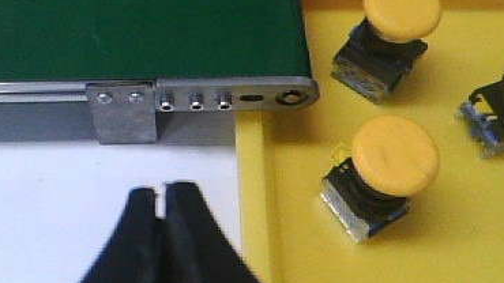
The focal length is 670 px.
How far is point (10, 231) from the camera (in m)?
0.360
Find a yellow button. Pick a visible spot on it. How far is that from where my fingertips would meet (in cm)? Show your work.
Where the fingertips would meet: pixel (178, 238), depth ≈ 11.7 cm
Yellow button: pixel (394, 153), depth ≈ 29.7 cm
Forward = object depth - fingertip depth = 29.7 - 11.7 = 18.0 cm
Right of the fingertips ≈ 10.0 cm
Down from the fingertips ≈ 1.1 cm
Straight-line distance = sqrt(forward^2 + right^2 + down^2) = sqrt(18.0^2 + 10.0^2 + 1.1^2) = 20.6 cm
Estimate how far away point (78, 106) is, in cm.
39.5
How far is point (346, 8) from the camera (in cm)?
42.6
